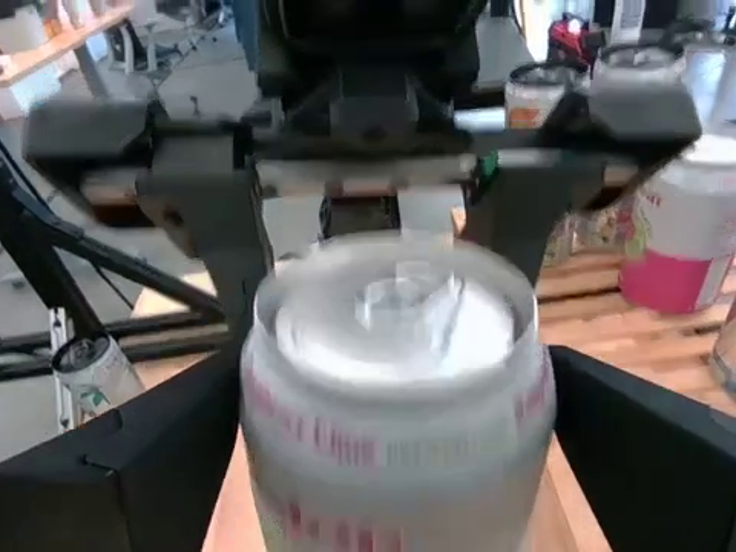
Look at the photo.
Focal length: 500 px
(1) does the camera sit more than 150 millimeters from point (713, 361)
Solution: Yes
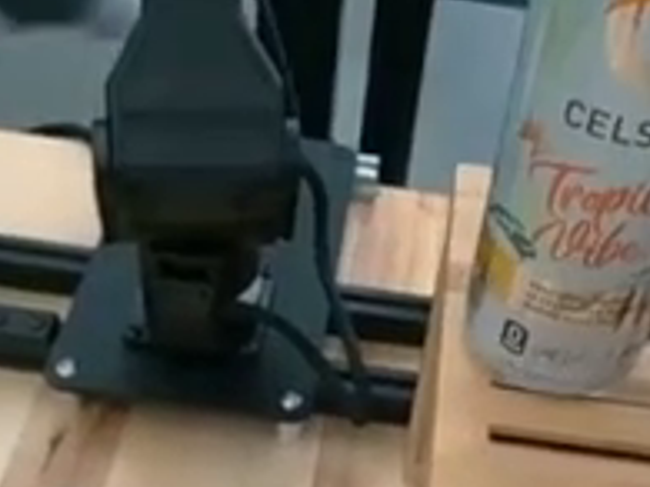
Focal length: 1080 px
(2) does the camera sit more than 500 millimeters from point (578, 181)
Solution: No
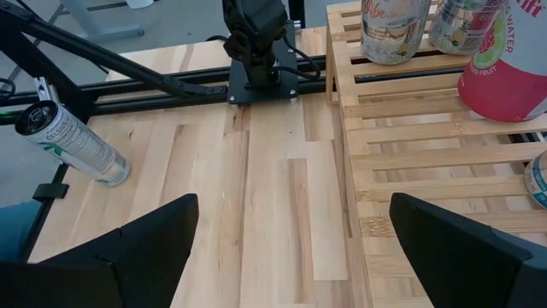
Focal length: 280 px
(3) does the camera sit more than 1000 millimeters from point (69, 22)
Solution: Yes
